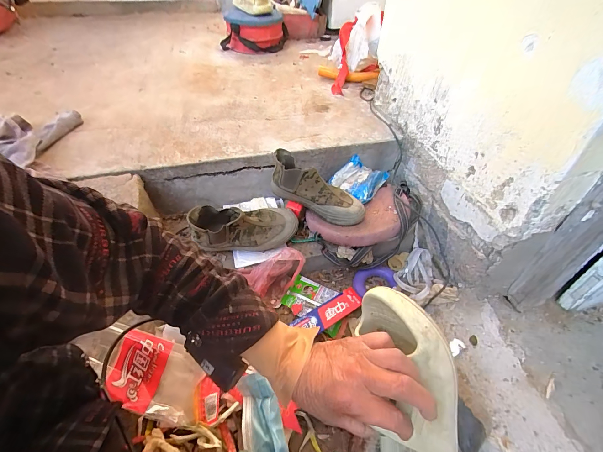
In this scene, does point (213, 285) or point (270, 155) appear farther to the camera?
point (270, 155)

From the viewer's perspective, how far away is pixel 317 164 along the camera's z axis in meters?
0.80

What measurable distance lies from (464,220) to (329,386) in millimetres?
509

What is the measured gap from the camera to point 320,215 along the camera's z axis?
2.288 feet

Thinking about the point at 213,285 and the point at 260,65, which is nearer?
the point at 213,285

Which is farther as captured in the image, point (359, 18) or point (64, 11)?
point (64, 11)

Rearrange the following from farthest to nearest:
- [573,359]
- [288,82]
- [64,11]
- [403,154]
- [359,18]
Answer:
[64,11] → [288,82] → [359,18] → [403,154] → [573,359]

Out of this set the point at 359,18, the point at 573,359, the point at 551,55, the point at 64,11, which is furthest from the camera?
the point at 64,11

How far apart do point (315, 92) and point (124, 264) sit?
0.91 metres

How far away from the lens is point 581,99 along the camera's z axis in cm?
38.7

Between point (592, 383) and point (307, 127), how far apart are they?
0.80m

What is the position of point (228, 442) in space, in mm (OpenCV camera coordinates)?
(-111, 327, 458)

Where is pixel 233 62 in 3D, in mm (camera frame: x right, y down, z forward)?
(-281, -678, 1254)

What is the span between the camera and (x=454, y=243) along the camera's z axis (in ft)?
2.25

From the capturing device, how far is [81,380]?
0.31 m

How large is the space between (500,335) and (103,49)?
5.671 feet

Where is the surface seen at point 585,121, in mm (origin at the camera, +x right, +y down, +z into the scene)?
(365, -134, 388)

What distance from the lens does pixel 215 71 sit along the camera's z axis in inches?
45.19

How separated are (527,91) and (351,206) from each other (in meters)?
0.36

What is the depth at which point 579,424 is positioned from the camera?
47.9cm

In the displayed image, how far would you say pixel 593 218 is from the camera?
18.23 inches

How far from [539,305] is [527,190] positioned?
28.3 cm

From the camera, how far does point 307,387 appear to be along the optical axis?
27.4 centimetres
